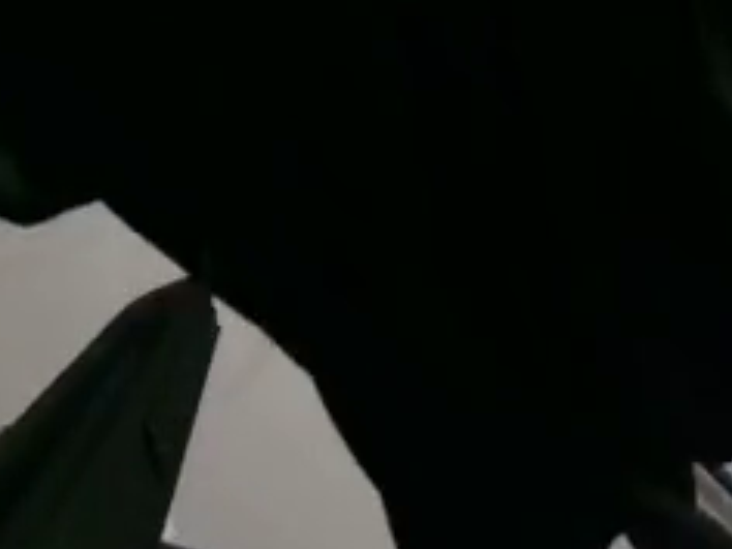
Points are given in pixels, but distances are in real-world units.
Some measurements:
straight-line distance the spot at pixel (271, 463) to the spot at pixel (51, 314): 36.3 centimetres
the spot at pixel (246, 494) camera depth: 105.4 centimetres
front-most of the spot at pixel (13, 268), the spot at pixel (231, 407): the spot at pixel (231, 407)
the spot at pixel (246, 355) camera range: 117.2 centimetres
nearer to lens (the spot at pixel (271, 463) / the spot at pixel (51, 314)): the spot at pixel (271, 463)
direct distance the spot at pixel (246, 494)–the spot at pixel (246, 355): 17.9 centimetres
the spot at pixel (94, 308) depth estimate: 126.4 centimetres
